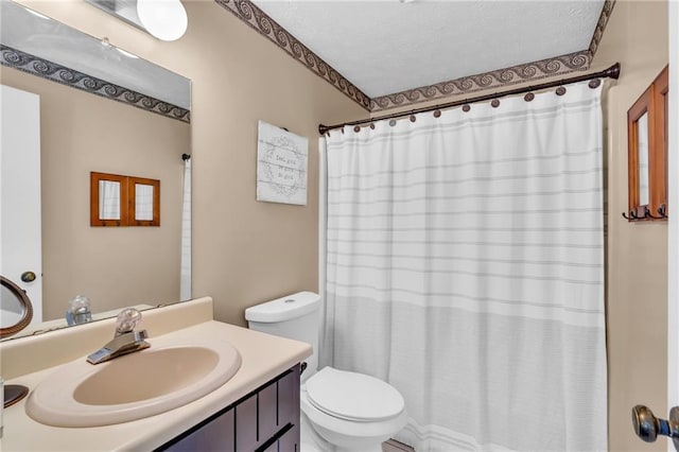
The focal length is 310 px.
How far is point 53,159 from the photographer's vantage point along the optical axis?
3.05ft

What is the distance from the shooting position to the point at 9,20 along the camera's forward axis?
2.85 feet

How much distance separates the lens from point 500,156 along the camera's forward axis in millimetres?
1574

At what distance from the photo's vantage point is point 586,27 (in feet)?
5.73

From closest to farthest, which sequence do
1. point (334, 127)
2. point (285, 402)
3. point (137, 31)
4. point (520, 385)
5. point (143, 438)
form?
point (143, 438)
point (285, 402)
point (137, 31)
point (520, 385)
point (334, 127)

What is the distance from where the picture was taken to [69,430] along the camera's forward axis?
0.61 meters

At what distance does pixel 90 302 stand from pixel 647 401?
1.86 metres

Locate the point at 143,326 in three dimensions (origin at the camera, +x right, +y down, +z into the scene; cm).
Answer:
(-71, 36, 111)

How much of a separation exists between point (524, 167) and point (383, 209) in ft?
2.52

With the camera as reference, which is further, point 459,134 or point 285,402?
point 459,134

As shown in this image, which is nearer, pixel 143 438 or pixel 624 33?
pixel 143 438

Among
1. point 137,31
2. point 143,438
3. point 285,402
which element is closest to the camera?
point 143,438

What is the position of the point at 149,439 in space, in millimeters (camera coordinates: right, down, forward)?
(-370, 416, 598)

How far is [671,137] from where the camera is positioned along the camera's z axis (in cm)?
54

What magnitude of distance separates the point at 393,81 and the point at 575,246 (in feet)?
5.63

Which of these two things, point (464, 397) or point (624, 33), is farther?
point (464, 397)

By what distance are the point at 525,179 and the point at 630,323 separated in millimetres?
719

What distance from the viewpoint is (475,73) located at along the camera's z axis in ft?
7.56

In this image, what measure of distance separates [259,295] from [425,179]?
113 cm

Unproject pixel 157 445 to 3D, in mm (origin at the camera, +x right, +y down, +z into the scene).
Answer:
(-362, 436, 613)

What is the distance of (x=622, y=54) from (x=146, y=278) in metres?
2.13

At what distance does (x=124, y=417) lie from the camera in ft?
2.08

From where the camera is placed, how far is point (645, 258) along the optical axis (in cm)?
102
